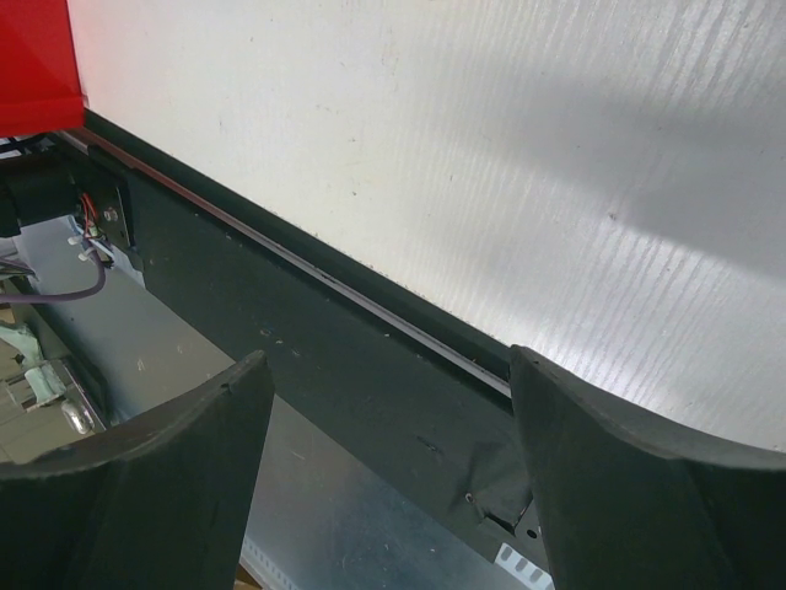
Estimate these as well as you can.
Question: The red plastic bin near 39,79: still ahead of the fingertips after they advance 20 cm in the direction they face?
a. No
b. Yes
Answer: b

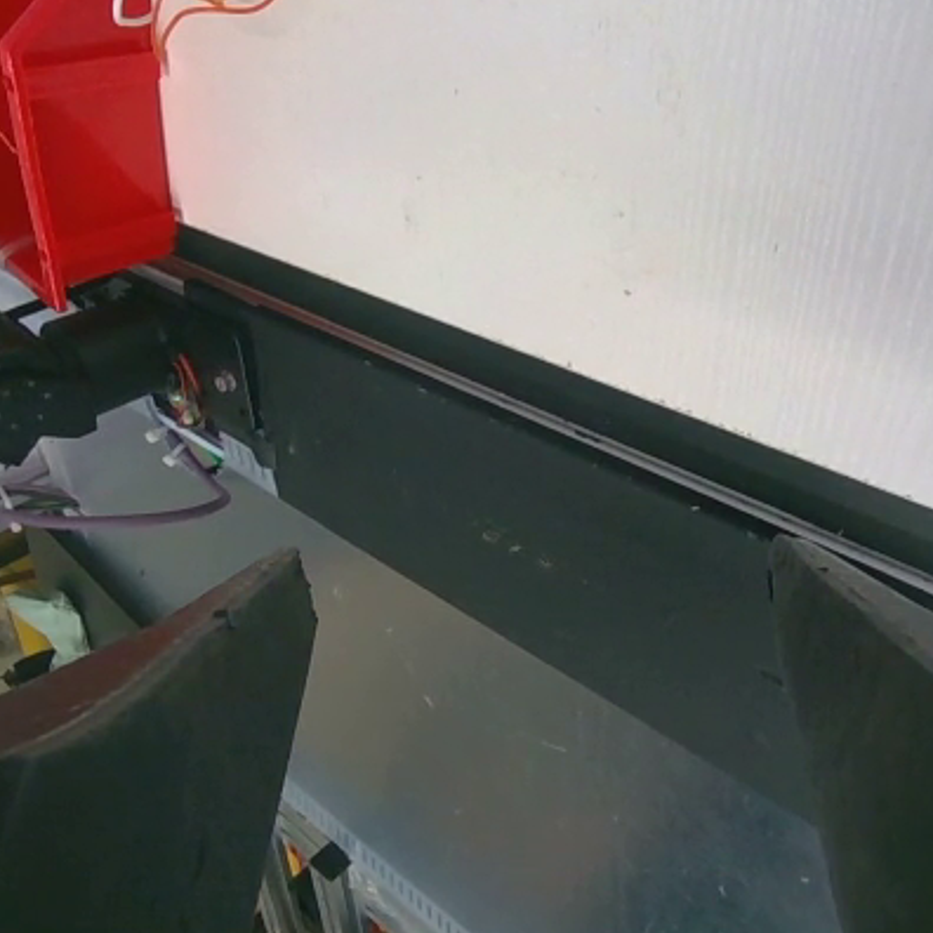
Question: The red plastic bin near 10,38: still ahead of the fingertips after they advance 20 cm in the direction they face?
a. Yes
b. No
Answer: a

